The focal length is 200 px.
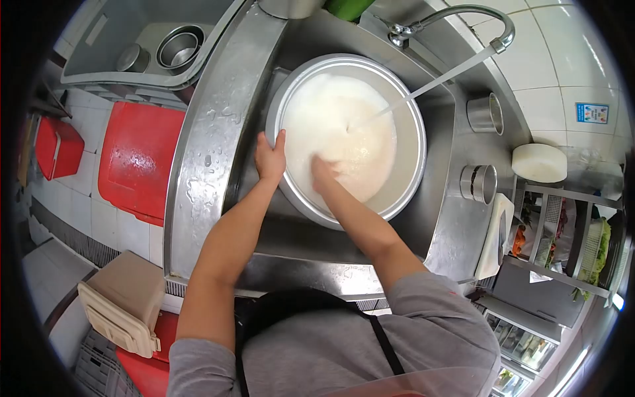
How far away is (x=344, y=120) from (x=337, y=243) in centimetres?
44.7

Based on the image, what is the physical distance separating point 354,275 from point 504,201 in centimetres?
83.1

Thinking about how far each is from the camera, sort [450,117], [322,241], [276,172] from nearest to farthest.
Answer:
[276,172] → [450,117] → [322,241]

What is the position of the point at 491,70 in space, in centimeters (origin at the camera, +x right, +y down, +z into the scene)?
(46.3, -35.7, 34.8)

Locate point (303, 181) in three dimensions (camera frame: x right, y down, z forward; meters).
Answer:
(-0.057, -0.035, 0.479)

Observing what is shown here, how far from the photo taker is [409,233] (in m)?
0.580

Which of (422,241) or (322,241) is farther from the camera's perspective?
(322,241)

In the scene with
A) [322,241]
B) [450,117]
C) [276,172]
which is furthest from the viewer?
[322,241]

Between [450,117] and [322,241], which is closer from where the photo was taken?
[450,117]

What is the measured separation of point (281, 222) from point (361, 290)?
1.255 ft

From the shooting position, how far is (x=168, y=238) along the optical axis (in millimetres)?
260

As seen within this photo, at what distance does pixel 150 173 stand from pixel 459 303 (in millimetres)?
783

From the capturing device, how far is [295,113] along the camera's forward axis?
45.0 cm

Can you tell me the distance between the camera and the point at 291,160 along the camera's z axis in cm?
46.2

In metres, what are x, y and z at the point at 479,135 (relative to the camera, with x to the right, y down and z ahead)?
(0.540, -0.214, 0.552)

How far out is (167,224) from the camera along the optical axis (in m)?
0.259

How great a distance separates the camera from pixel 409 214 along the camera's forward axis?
1.978ft

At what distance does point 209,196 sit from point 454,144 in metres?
0.613

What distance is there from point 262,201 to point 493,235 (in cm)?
93.5

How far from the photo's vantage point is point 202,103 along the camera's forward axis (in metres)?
0.262

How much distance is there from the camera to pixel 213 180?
0.948ft

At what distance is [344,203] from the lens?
40.4 centimetres

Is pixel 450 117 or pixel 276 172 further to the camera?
pixel 450 117
